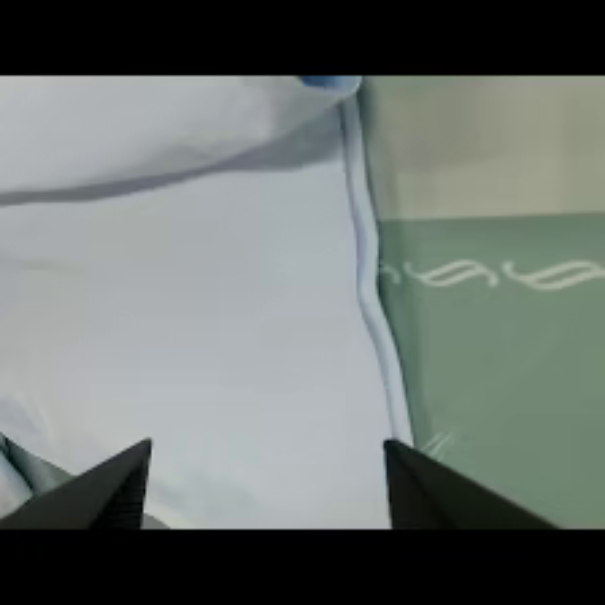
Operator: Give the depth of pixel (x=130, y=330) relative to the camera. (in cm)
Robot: ~36.1 centimetres
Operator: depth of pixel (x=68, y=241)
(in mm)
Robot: ~365 millimetres
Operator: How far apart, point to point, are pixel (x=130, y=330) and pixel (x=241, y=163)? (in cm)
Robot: ~14.0 centimetres
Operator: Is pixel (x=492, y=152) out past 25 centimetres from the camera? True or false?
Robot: false
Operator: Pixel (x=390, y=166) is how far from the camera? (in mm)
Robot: ~217 millimetres
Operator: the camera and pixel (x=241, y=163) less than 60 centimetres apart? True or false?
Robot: true
